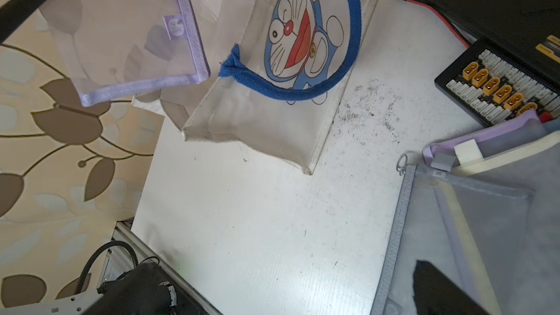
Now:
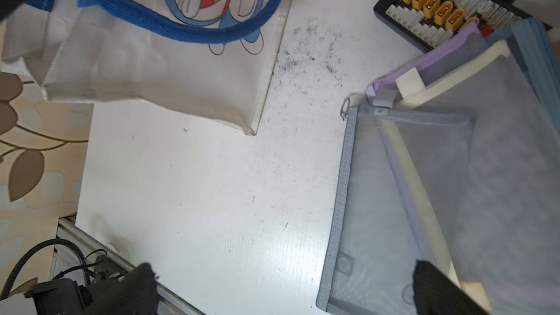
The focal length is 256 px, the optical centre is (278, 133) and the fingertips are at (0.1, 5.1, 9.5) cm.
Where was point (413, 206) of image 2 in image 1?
[465, 264]
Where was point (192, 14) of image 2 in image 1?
[278, 73]
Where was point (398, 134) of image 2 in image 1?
[454, 196]
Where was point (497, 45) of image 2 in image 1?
[556, 134]
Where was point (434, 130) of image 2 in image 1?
[491, 198]
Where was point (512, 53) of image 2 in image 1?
out of view
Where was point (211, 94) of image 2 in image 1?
[278, 135]
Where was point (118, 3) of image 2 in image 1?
[244, 74]
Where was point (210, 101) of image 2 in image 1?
[278, 142]
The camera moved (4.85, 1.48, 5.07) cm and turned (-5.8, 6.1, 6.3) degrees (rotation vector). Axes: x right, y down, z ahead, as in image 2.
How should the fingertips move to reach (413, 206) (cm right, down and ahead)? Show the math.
Match in image 1: (465, 264)
Lens distortion: small
Corrected for the turn = (465, 264) rotated by (5.8, -6.1, -6.3) degrees = (430, 208)
Parallax in x = 430 - 413 = 17 px
Pixels from centre = 430 - 278 = 152 px
Depth = (focal length * move right - pixels from centre * move ahead) / parallax = (256 * 4.85 - 152 * 5.07) / 17 = (1241.6 - 770.64) / 17 = 470.96 / 17 = 27.7 cm
Right of the camera: about 14.6 cm
Down from the camera: about 7.4 cm
Offset = (right, down, depth) - fingertips = (14.6, 7.4, 27.7) - (0.1, 5.1, 9.5) = (14.5, 2.3, 18.2) cm
Between the fingers? no
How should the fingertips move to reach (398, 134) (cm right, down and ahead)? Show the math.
Match in image 1: (454, 196)
Lens distortion: small
Corrected for the turn = (454, 196) rotated by (5.8, -6.1, -6.3) degrees = (418, 149)
Parallax in x = 418 - 398 = 20 px
Pixels from centre = 418 - 278 = 140 px
Depth = (focal length * move right - pixels from centre * move ahead) / parallax = (256 * 4.85 - 140 * 5.07) / 20 = (1241.6 - 709.8) / 20 = 531.8 / 20 = 26.6 cm
Right of the camera = (x - centre x) * depth / focal length = (398 - 278) * 26.6 / 256 = 12.5 cm
Down from the camera = (y - centre y) * depth / focal length = (134 - 133) * 26.6 / 256 = 0.1 cm
Offset = (right, down, depth) - fingertips = (12.5, 0.1, 26.6) - (0.1, 5.1, 9.5) = (12.4, -5.0, 17.1) cm
Between the fingers? no
